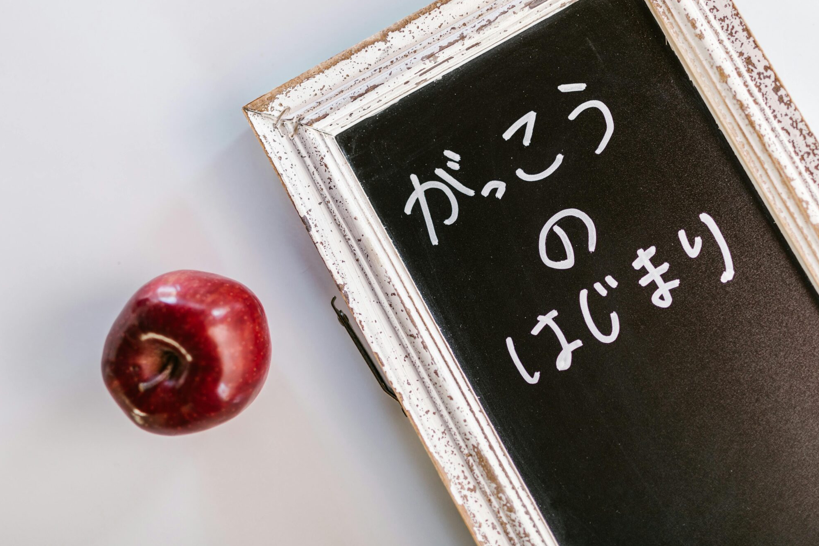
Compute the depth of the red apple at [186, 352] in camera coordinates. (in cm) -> 29.8 centimeters
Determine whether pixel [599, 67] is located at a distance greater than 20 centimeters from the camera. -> Yep
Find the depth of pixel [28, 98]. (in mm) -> 333 millimeters
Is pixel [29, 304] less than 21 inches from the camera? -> Yep
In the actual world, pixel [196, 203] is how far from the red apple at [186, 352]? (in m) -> 0.074 meters
